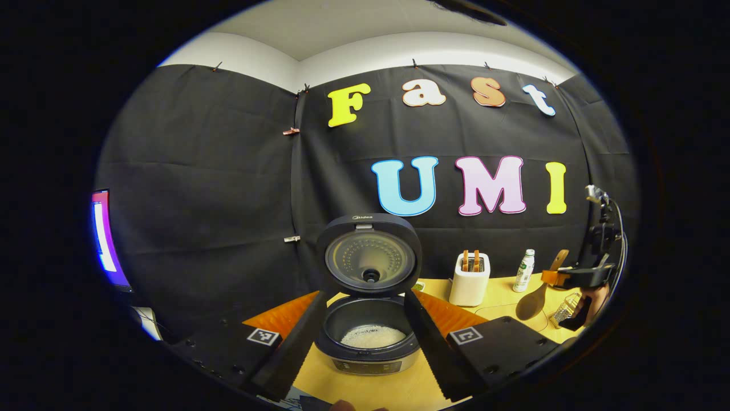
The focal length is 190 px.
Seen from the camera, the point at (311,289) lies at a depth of 107.3 cm.
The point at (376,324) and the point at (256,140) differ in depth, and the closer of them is the point at (376,324).
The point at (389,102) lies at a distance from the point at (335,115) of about 34.0 cm.
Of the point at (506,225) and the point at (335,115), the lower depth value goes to the point at (506,225).
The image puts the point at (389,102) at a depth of 86.3 cm.
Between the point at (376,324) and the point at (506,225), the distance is 75.8 cm.
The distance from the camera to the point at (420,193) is 86.2 cm.
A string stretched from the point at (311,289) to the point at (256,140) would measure 111.2 cm.
